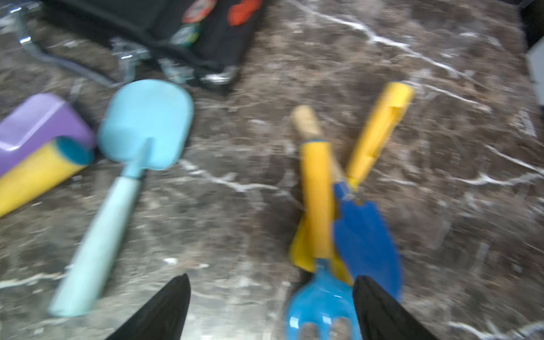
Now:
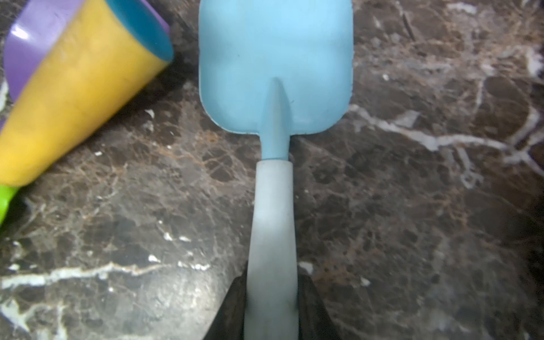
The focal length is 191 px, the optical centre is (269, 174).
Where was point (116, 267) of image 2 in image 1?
[44, 275]
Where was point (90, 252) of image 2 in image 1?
[25, 268]
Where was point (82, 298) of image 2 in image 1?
[14, 300]
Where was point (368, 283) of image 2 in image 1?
[205, 266]
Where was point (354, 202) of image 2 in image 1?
[200, 221]
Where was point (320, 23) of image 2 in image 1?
[178, 132]
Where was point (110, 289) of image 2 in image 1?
[36, 291]
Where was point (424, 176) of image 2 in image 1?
[236, 205]
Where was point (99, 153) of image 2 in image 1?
[39, 203]
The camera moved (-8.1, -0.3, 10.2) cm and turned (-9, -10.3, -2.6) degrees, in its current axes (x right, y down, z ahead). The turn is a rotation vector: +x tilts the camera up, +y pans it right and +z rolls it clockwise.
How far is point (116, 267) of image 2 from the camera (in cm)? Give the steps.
Match in image 1: (44, 275)
Lens distortion: small, but non-square pixels can throw off triangulation
Estimated depth ~ 10.2 cm
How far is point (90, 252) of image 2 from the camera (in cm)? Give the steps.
Match in image 1: (25, 268)
Lens distortion: small, but non-square pixels can throw off triangulation
Estimated depth ~ 10.3 cm
